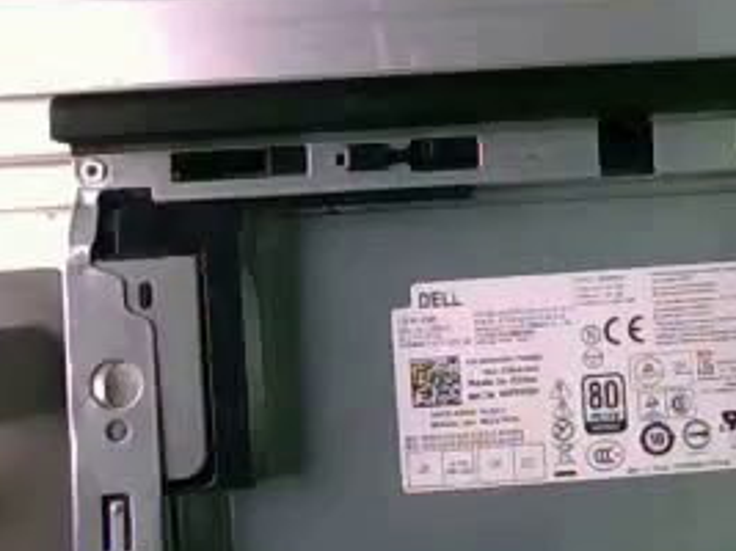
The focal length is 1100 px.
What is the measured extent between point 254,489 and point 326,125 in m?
0.07

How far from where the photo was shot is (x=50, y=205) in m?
0.40

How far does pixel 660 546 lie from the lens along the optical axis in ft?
0.72

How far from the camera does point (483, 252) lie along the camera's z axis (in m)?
0.22

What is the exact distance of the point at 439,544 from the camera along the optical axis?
0.23 meters

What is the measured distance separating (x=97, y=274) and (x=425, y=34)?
19.5cm

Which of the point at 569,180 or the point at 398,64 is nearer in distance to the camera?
the point at 569,180

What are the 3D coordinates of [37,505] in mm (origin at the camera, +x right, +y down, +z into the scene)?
(-110, 78, 397)

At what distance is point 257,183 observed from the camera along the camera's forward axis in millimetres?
221

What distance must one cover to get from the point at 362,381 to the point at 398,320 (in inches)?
0.56

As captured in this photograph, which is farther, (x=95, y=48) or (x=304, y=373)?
(x=95, y=48)

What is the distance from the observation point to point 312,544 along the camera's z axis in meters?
0.23

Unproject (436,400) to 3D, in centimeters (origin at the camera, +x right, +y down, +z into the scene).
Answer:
(1.4, 2.6, 22.5)

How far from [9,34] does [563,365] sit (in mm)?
267

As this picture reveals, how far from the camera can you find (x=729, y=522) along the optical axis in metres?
0.22

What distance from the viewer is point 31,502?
397mm

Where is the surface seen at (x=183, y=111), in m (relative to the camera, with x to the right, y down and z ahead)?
(-0.035, -0.032, 0.221)

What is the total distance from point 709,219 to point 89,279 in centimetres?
12.3

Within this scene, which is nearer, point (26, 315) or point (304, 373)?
point (304, 373)

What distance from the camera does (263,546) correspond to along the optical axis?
230 millimetres

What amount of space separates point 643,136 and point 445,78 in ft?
0.13
